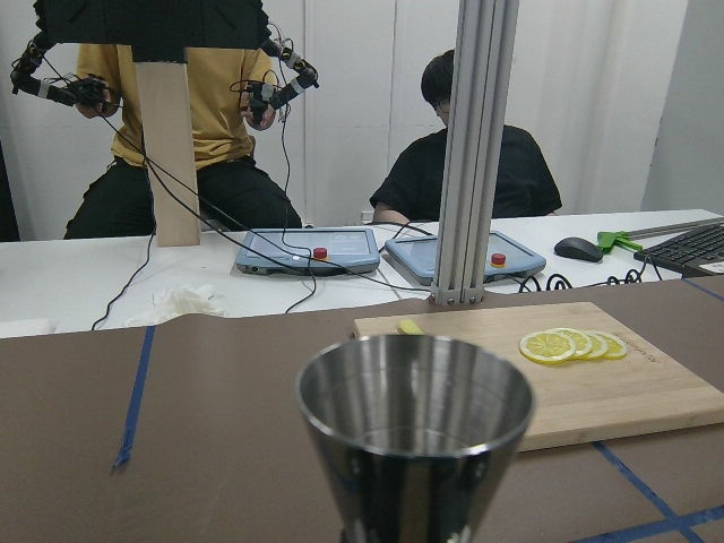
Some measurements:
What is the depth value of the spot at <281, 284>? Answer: 1.025 m
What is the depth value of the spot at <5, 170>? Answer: 2.067 m
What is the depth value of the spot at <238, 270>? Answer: 1.078 m
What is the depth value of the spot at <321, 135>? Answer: 2.488 m
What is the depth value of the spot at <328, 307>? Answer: 0.939 m
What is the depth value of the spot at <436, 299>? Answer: 0.704 m
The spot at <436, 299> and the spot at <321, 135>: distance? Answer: 1.936 m
